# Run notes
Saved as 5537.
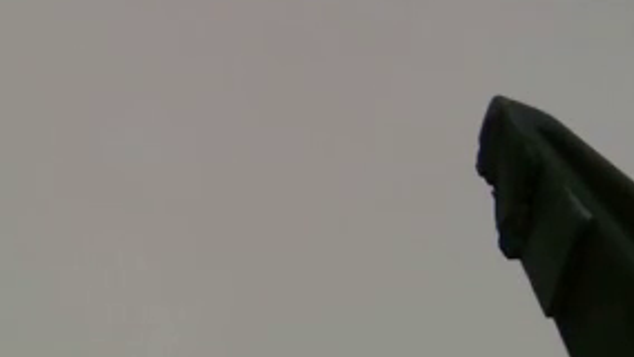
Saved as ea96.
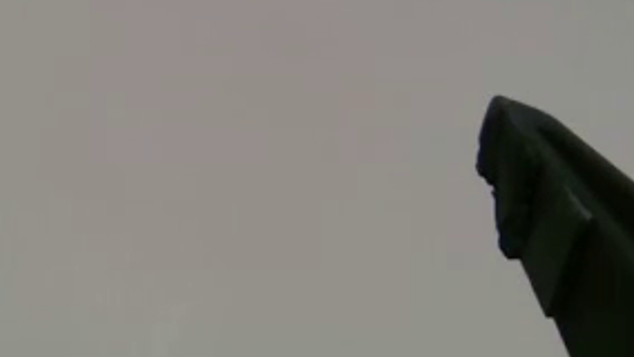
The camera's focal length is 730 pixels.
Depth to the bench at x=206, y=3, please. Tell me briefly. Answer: Close to 457 millimeters.
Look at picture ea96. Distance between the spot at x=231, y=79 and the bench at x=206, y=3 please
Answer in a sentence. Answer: I'd say 75 millimeters.
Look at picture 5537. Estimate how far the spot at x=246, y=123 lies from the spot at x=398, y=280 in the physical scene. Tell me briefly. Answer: Estimated: 114 millimeters.
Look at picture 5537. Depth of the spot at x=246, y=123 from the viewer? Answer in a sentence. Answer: It's roughly 390 millimeters from the lens.
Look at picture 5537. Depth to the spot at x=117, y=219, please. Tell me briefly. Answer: Estimated at 333 millimeters.
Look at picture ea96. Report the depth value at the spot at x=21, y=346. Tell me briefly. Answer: Roughly 284 millimeters.
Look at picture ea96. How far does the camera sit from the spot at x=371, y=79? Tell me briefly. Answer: 428 millimeters.
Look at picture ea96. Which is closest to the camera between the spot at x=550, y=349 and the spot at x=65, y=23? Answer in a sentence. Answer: The spot at x=550, y=349 is nearer.
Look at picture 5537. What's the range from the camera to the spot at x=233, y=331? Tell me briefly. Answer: Approximately 307 millimeters.
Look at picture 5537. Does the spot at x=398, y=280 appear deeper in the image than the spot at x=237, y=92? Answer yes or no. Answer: no
